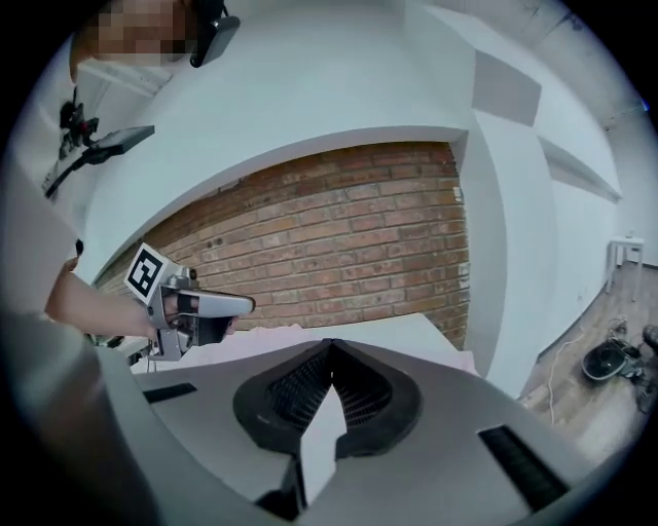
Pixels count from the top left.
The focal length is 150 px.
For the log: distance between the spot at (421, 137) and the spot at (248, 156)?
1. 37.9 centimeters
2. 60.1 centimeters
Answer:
2
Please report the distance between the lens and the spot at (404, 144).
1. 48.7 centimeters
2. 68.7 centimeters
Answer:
1
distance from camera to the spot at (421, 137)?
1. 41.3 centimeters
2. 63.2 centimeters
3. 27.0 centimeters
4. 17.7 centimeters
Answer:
1
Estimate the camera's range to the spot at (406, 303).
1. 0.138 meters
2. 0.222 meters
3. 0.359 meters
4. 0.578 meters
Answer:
4
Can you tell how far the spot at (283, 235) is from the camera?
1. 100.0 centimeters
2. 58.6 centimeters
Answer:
2
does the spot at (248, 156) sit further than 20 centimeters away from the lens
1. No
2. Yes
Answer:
2
